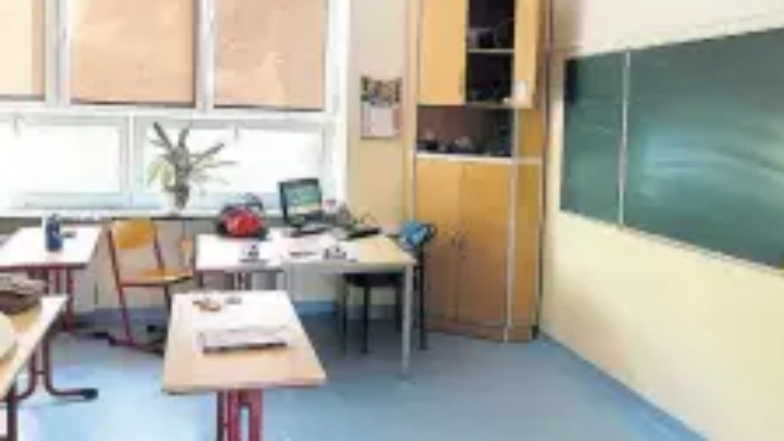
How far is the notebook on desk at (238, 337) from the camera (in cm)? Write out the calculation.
Edge pixels: (198, 341), (288, 334)
Actual size ~ 27.8 cm
Size in pixels = sqrt((288 - 198)**2 + (341 - 334)**2) = 90 px
Focal length ~ 1070 px
Depth = focal length * actual size / size in pixels = 1070 * 27.8 / 90 = 330.5 cm
